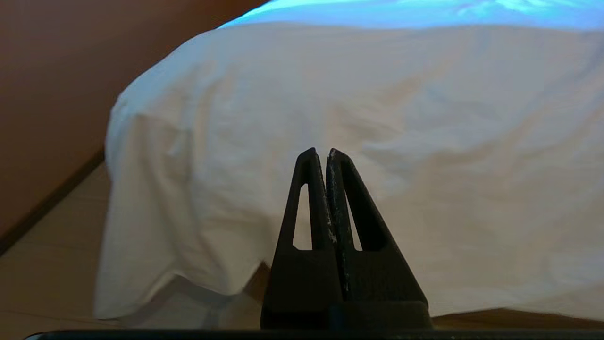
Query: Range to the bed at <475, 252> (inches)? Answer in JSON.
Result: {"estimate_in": 15.7}
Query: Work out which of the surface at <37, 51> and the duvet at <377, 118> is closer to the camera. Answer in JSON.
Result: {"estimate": "duvet at <377, 118>"}
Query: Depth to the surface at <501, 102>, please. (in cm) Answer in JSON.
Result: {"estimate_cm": 38.8}
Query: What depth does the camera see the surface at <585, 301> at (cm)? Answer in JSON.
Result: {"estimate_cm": 41.4}
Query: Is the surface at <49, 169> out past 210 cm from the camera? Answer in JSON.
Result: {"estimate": false}
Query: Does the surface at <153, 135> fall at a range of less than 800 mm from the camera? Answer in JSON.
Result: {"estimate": true}
